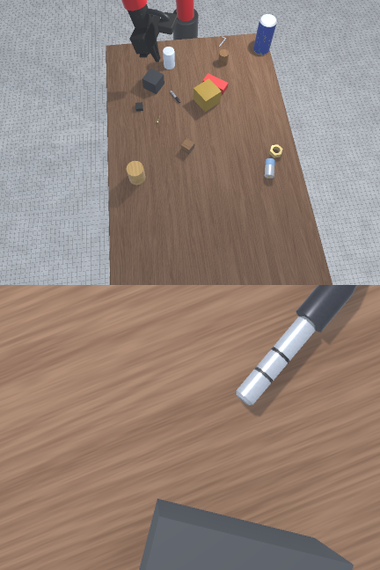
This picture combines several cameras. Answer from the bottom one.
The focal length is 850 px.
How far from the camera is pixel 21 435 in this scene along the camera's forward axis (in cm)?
24.6

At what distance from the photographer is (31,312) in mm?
245

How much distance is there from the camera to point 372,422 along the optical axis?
0.250 m

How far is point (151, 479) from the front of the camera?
24.7 centimetres
